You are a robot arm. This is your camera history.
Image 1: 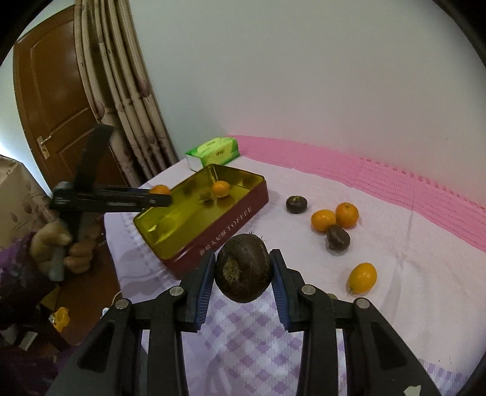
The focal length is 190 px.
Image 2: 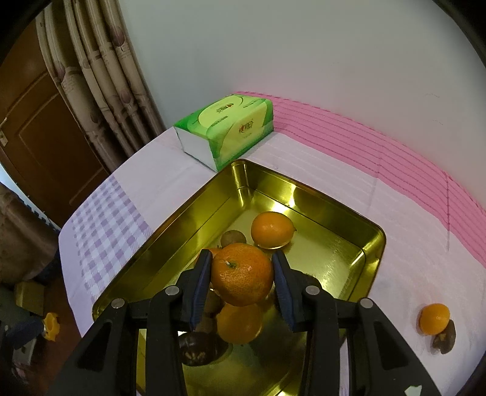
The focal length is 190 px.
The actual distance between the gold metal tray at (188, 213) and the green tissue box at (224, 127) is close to 5 inches.
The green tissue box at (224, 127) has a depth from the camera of 9 inches.
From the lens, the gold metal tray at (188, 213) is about 7 inches away.
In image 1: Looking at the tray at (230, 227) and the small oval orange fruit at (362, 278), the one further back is the tray.
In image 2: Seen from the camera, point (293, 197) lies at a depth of 7 inches.
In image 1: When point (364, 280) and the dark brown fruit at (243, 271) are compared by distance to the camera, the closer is the dark brown fruit at (243, 271).
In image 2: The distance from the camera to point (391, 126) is 10 inches.
